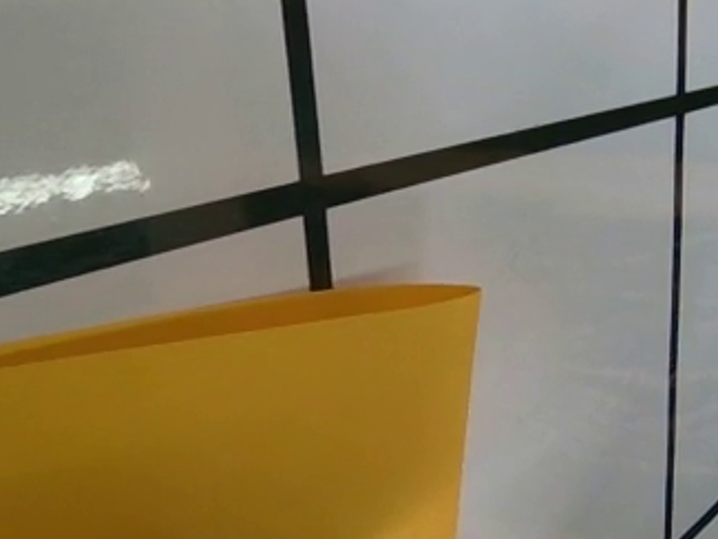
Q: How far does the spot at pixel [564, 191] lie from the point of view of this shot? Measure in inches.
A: 5.7 inches
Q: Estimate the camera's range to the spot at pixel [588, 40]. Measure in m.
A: 0.146 metres
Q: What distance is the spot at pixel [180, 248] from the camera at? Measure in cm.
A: 9.0 centimetres
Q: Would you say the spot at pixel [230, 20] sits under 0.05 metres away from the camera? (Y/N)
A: N
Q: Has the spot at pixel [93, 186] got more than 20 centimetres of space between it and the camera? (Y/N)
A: N
